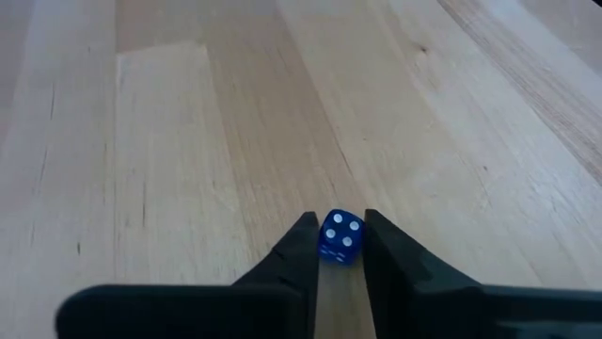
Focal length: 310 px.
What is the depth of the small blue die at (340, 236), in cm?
10.7
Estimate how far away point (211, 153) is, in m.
0.132
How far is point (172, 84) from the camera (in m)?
0.151
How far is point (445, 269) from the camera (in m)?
0.066
